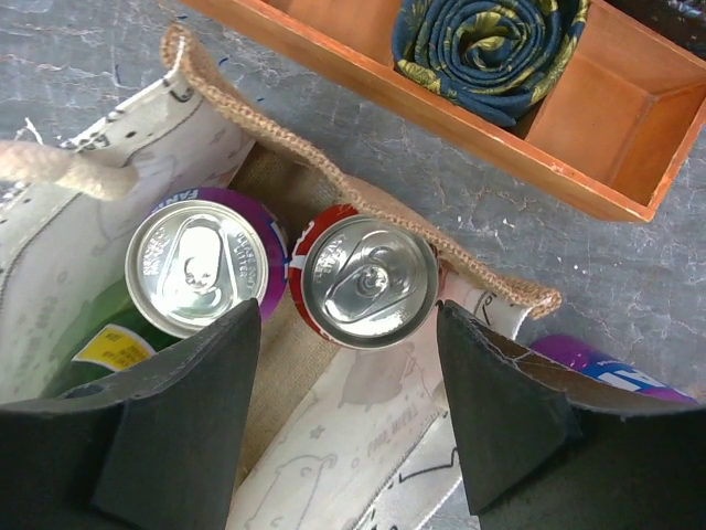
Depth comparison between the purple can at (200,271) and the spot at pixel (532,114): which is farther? The spot at pixel (532,114) lies farther out.
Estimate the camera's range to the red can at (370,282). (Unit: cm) I'd estimate 16.4 centimeters.
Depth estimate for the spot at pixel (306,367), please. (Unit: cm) 28.1 centimeters.
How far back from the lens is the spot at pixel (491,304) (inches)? Roughly 5.5 inches from the viewpoint.
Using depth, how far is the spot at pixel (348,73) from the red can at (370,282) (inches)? Somewhere around 5.4 inches.
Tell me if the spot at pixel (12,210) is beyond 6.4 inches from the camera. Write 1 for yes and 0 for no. 0
